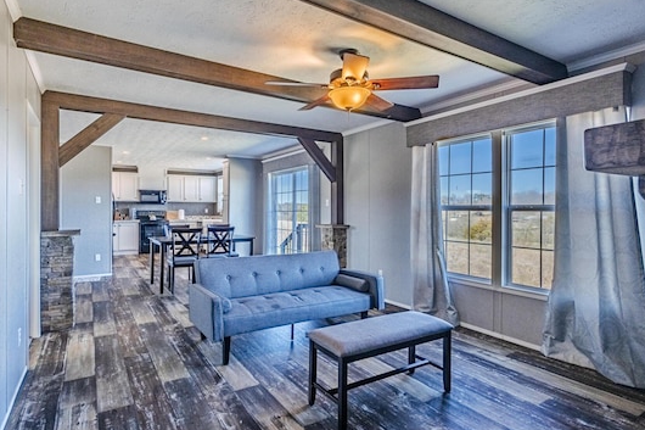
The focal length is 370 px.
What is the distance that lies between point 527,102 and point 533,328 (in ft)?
6.73

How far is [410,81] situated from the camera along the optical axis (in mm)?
2764

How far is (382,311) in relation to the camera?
470 cm

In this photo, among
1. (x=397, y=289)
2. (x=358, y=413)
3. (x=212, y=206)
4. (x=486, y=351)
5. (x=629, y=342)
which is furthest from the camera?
(x=212, y=206)

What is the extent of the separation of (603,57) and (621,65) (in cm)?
24

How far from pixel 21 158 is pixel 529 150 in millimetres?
4276

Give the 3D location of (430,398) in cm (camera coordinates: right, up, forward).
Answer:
(72, -125, 259)

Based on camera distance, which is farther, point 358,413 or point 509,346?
point 509,346

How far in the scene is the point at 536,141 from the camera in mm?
3599

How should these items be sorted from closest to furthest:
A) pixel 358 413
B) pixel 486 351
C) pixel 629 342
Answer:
pixel 358 413 < pixel 629 342 < pixel 486 351

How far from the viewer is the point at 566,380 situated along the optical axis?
9.56ft

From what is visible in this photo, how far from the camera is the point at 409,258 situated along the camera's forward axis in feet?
15.8

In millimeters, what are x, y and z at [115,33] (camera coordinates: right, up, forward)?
(-1482, 1292, 2525)

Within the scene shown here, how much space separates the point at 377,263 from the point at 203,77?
11.3ft

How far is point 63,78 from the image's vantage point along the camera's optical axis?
337 cm

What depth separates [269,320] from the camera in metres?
3.20

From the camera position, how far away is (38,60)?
2943 mm

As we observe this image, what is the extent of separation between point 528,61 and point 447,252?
2.22 meters

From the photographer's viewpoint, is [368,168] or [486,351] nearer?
[486,351]

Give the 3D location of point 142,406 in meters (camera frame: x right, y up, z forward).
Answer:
(-1.17, -1.24, 2.37)

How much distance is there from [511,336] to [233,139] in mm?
5036

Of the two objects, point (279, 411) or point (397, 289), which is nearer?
point (279, 411)

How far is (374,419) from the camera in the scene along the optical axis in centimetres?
233
